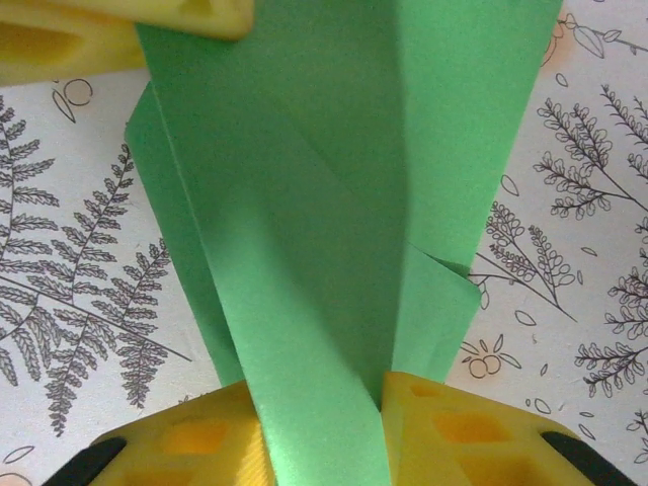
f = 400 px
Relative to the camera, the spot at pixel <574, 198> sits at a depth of 11.2cm.
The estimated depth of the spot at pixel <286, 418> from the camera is 8.0cm.
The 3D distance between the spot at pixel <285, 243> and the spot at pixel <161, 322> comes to 4.4cm.
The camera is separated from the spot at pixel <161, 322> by 9.9cm.
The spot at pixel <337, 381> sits 8.4cm from the camera.
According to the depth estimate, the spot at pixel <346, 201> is 9.0cm from the camera.
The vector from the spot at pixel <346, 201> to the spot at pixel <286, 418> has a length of 4.8cm.
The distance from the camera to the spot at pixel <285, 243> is 7.7cm.
